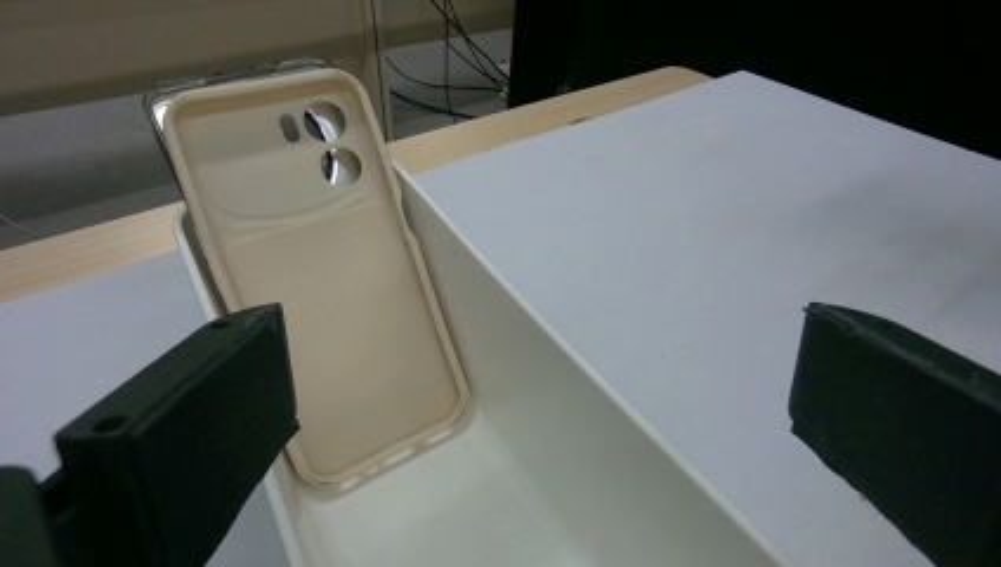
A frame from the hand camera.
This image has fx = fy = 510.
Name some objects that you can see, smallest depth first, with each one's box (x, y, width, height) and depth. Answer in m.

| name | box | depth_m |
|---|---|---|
| white plastic box | [264, 168, 517, 399] | 0.209 |
| beige phone case | [165, 71, 302, 416] | 0.218 |

